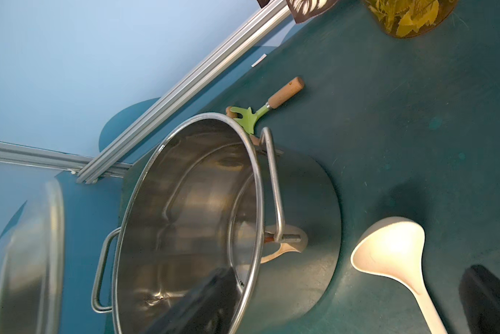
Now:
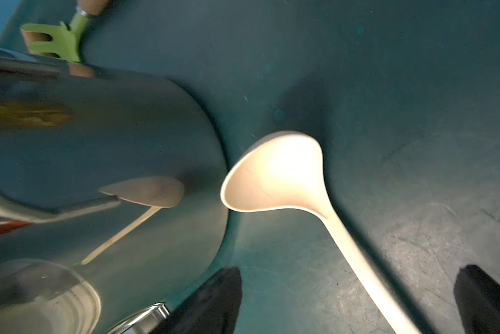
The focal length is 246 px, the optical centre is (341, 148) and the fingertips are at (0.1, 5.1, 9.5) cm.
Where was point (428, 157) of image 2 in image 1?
out of view
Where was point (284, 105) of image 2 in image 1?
[394, 196]
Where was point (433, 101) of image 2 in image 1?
out of view
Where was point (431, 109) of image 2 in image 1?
out of view
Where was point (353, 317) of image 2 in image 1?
out of view
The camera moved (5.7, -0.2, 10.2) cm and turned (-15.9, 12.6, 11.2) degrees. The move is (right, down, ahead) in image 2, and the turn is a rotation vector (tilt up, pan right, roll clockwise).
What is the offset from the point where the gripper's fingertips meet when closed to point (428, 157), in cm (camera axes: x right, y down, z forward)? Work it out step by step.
Match in image 1: out of view, so can't triangulate
Depth ≈ 21.0 cm
Right of the camera = (x - centre x) · depth / focal length = (428 - 341) · 21.0 / 246 = 7.4 cm
Down from the camera = (y - centre y) · depth / focal length = (157 - 148) · 21.0 / 246 = 0.8 cm
Offset = (right, down, depth) - fingertips = (7.4, 0.8, 21.0) - (0.1, 5.1, 9.5) = (7.3, -4.3, 11.5) cm
Would closing now pinch that exact spot? no
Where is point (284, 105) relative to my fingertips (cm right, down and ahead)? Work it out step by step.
Match in image 1: (394, 196)
Lens distortion: small
Without the rotation = (394, 196) rotated by (15.9, -12.6, -11.2) degrees = (340, 121)
Parallax in x = 340 - 284 = 56 px
Pixels from centre = 340 - 341 = -1 px
Depth = (focal length · move right - pixels from centre · move ahead) / parallax = (246 · 5.7 - (-1) · 10.2) / 56 = (1402.2 - (-10.2)) / 56 = 1412.4 / 56 = 25.2 cm
Right of the camera ≈ -5.9 cm
Down from the camera ≈ -4.1 cm
Offset = (right, down, depth) - fingertips = (-5.9, -4.1, 25.2) - (0.1, 5.1, 9.5) = (-6.0, -9.2, 15.7) cm
Would closing now pinch that exact spot? no
